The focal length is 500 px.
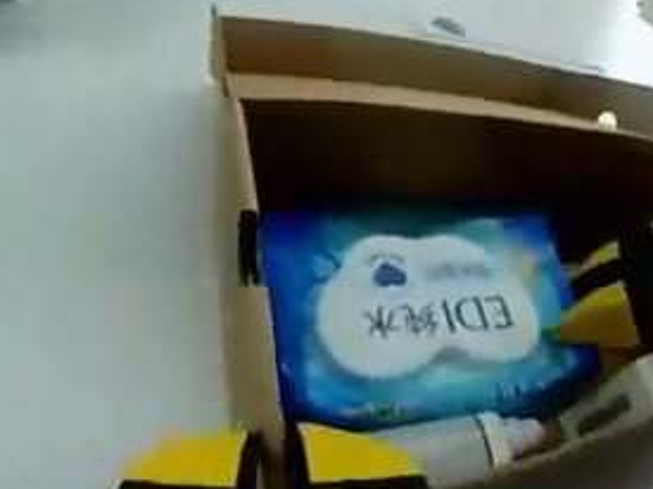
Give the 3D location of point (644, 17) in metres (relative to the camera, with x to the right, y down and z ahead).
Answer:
(3.027, -1.998, 3.624)

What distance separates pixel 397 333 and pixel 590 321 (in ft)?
0.318

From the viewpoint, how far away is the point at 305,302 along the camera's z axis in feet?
0.683

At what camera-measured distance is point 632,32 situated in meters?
0.779

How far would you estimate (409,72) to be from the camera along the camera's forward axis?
364 mm

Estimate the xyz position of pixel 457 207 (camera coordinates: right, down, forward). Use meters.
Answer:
(0.071, -0.019, 0.267)

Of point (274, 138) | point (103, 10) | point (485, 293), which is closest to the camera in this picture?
point (274, 138)

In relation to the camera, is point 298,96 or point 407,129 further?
point 407,129

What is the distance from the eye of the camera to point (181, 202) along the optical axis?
269mm

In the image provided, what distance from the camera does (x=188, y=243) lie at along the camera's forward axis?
253 mm

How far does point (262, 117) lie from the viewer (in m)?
0.202

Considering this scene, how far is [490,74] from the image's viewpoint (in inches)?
15.14

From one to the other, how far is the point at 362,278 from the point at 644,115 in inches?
10.18

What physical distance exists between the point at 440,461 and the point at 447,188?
0.139 metres

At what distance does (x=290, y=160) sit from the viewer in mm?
220

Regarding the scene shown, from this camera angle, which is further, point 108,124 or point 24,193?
point 108,124

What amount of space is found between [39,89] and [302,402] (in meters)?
0.290

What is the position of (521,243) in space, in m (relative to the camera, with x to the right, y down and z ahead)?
(0.107, 0.001, 0.261)

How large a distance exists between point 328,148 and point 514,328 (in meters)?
0.121

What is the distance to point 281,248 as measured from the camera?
22.1cm

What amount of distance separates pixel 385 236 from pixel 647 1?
4949 mm

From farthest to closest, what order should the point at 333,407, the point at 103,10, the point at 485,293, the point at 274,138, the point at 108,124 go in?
the point at 103,10 → the point at 108,124 → the point at 485,293 → the point at 274,138 → the point at 333,407

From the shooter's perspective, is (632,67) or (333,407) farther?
(632,67)
